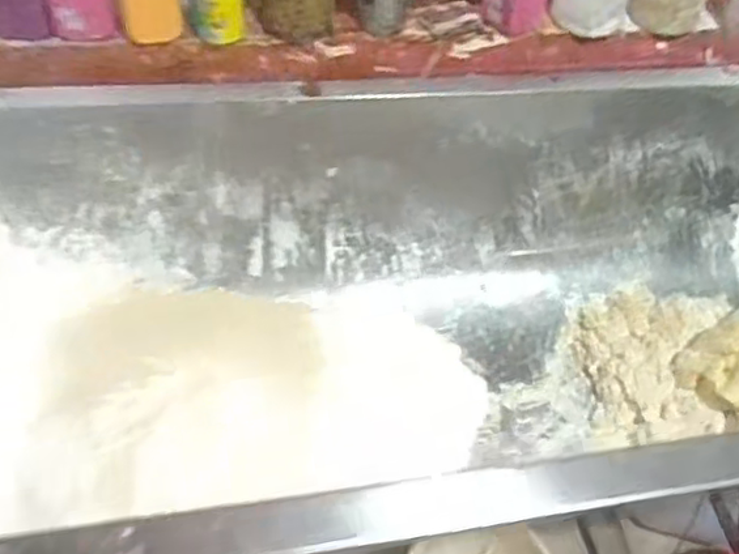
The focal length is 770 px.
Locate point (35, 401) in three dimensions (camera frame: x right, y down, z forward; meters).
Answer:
(-0.421, 0.160, 1.017)

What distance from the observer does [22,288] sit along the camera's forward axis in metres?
1.159

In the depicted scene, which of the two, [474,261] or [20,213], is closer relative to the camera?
[20,213]

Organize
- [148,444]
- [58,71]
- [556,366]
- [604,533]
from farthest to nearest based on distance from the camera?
[604,533], [556,366], [58,71], [148,444]

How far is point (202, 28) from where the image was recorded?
1.083 m

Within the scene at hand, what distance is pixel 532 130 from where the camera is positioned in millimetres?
1190

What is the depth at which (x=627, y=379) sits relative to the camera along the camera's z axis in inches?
45.49

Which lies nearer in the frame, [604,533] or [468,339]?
[468,339]

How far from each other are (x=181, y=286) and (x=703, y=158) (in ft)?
2.882

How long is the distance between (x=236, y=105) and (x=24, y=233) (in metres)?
0.363

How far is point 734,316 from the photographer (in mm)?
1201

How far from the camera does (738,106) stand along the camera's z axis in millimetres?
1213

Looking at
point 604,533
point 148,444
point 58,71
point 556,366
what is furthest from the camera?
point 604,533

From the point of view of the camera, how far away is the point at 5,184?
1111 mm

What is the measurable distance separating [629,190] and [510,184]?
0.702 feet

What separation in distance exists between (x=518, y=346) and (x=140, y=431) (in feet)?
2.013

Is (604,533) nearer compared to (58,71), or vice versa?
(58,71)

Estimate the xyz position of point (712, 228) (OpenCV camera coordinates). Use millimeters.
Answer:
(610, -87, 1311)

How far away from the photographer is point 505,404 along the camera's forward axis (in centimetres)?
120.6

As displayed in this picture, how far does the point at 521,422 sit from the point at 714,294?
1.537ft

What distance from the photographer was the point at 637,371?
116.5 centimetres

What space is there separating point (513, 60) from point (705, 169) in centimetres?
39.6

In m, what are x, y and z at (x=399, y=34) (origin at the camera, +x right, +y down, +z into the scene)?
(0.049, -0.360, 1.142)
